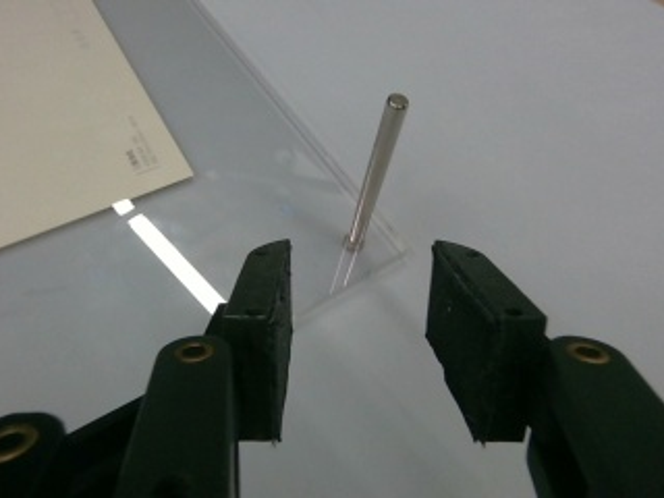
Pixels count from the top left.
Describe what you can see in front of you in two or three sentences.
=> A thin, shiny metal rod stands upright near the corner of a clear, flat sheet on a pale surface. A flat beige piece that looks like card or paper lies at the upper left, and a bright strip of reflected light shows near it. Two dark gripper fingers reach in from the bottom of the view.
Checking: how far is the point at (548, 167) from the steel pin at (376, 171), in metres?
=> 0.114
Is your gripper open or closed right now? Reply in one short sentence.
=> My gripper is open.
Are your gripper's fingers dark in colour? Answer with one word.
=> Yes
